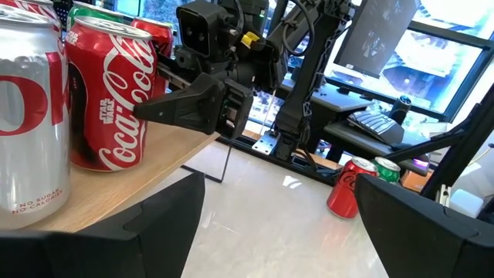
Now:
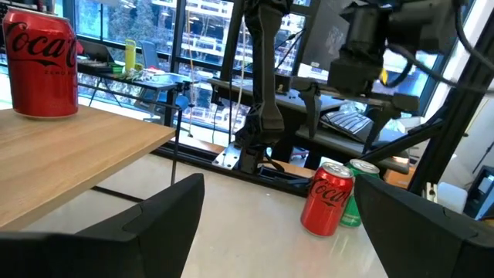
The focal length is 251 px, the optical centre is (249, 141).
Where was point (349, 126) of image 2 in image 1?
[374, 126]
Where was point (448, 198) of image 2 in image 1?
[463, 205]
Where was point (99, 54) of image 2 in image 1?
hidden
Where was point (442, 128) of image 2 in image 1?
[463, 138]
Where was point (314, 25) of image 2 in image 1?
[354, 30]
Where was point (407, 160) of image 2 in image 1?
[426, 164]
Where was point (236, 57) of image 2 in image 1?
hidden
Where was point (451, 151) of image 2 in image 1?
[468, 159]
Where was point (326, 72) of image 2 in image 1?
[360, 74]
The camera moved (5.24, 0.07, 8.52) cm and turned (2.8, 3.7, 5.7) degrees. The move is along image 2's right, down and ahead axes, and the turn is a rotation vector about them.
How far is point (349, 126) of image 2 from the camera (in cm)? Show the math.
In image 1: (374, 126)
Lens distortion: small
With the camera's turn undone = (374, 126) rotated by (-2.8, -3.7, -5.7) degrees = (353, 127)
Disparity in x = 353 - 349 = 4 px, too small to triangulate
Depth by eye ≈ 93.2 cm
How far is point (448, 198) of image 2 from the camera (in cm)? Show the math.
In image 1: (463, 205)
Lens distortion: small
With the camera's turn undone = (463, 205) rotated by (-2.8, -3.7, -5.7) degrees = (444, 194)
Disparity in x = 444 - 448 = -4 px, too small to triangulate
Depth by eye ≈ 93.7 cm
